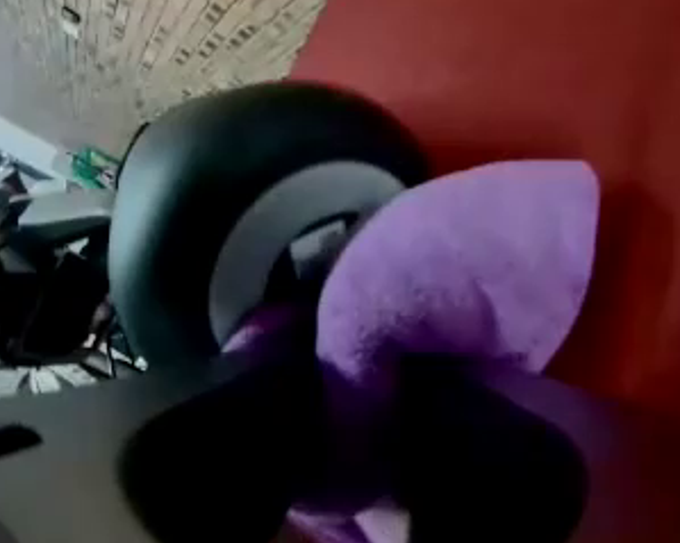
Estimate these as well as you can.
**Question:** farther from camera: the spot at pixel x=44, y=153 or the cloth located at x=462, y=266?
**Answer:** the spot at pixel x=44, y=153

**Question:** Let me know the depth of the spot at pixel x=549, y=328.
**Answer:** roughly 10.4 cm

